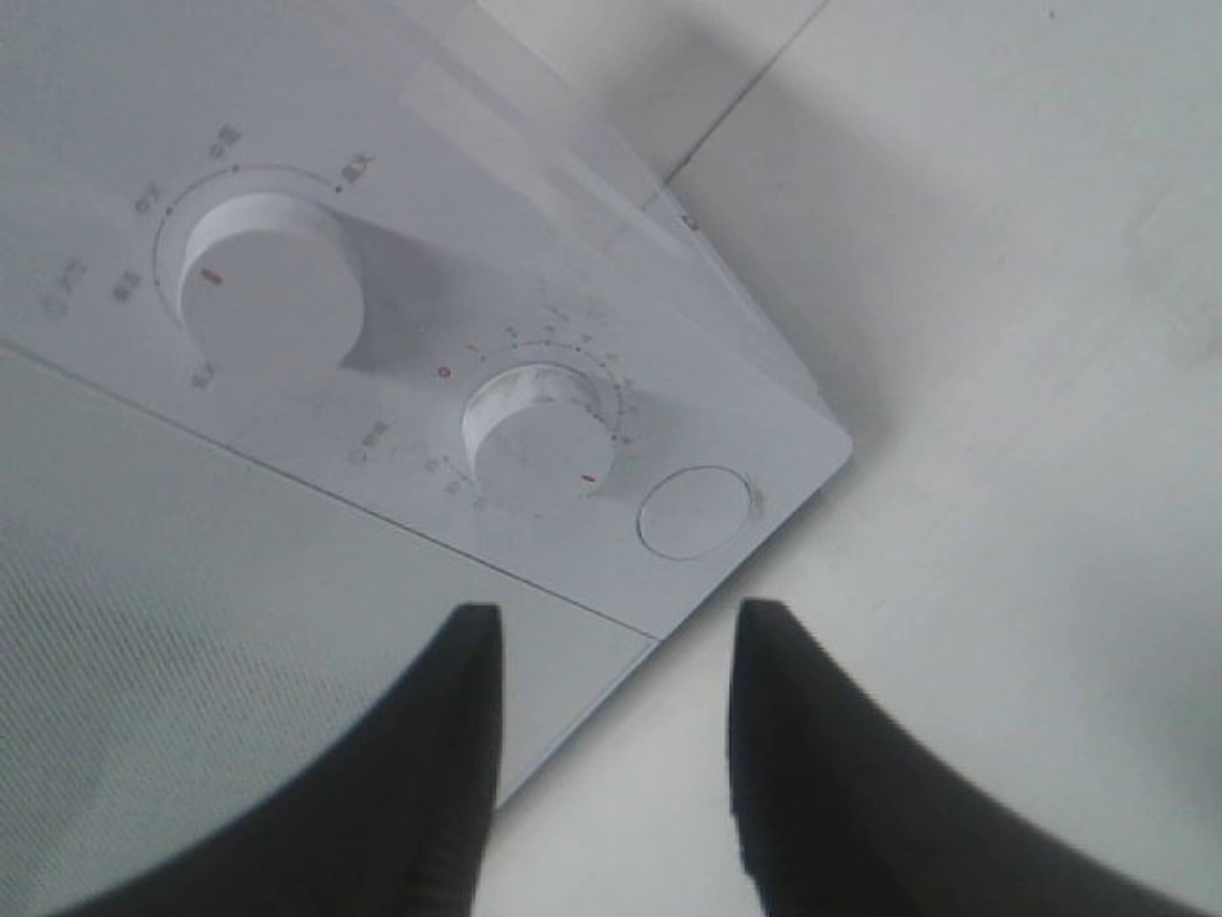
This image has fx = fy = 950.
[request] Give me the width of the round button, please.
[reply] 0.036 m
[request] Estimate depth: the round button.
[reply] 0.285 m
